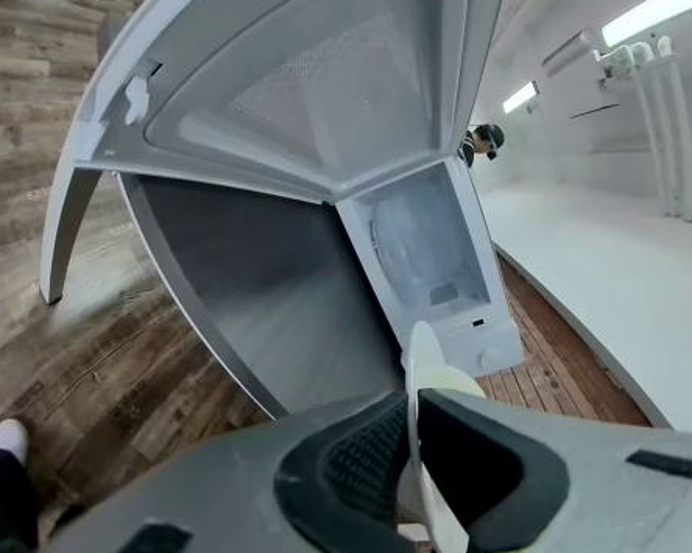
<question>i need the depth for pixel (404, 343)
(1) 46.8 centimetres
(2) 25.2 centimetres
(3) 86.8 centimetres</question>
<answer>1</answer>
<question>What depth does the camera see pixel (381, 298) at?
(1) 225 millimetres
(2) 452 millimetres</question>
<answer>2</answer>
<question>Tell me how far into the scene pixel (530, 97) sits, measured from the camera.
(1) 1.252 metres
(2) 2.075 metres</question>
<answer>2</answer>
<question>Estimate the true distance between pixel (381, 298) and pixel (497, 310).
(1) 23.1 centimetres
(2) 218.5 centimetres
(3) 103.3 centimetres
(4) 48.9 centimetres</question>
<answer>1</answer>
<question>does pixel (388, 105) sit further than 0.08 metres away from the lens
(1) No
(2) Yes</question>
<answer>2</answer>
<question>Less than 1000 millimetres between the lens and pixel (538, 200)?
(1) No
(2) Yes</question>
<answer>1</answer>
